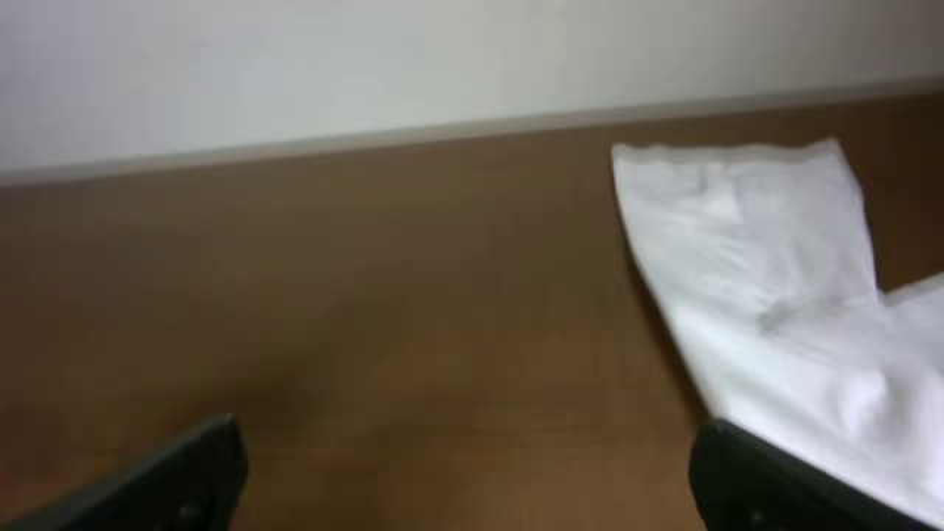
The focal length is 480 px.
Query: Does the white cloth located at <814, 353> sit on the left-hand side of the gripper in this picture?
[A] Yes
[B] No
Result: B
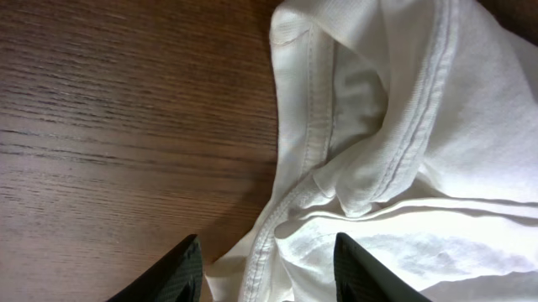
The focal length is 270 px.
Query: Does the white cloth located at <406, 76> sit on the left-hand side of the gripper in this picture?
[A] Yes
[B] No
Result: B
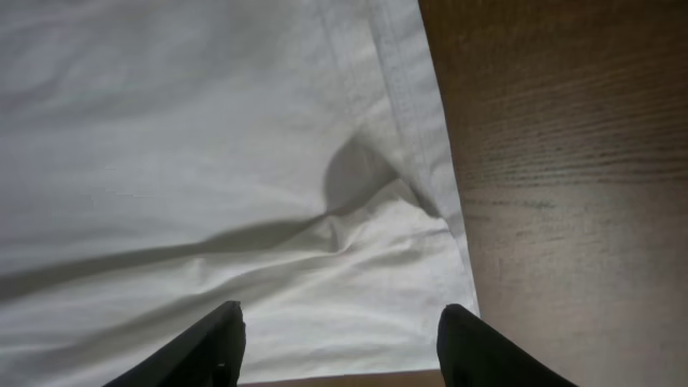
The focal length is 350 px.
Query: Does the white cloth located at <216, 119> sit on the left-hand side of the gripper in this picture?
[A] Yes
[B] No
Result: A
